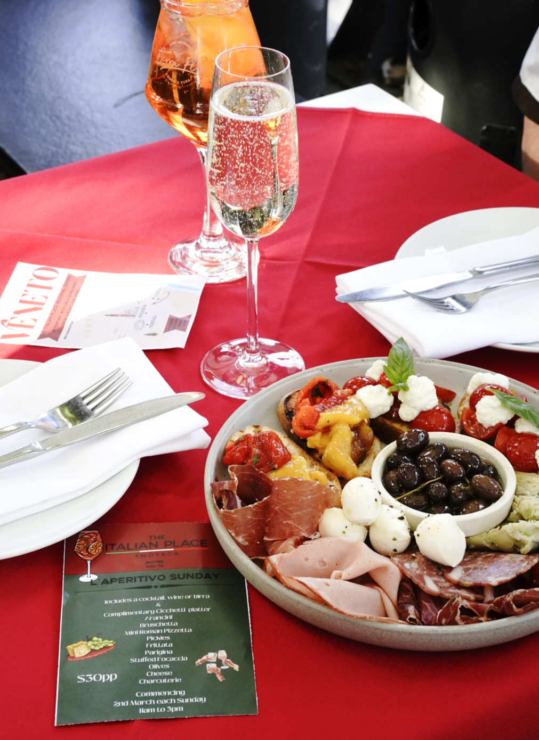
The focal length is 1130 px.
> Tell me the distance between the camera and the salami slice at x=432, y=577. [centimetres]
61.0cm
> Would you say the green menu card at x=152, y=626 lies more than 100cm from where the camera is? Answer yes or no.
No
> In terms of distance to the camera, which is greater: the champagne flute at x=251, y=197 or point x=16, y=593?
The champagne flute at x=251, y=197
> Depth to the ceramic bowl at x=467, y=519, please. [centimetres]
62.9cm
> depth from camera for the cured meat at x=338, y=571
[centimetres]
61.2cm
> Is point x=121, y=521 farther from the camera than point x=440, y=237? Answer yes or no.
No
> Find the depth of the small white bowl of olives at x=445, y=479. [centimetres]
65.1cm
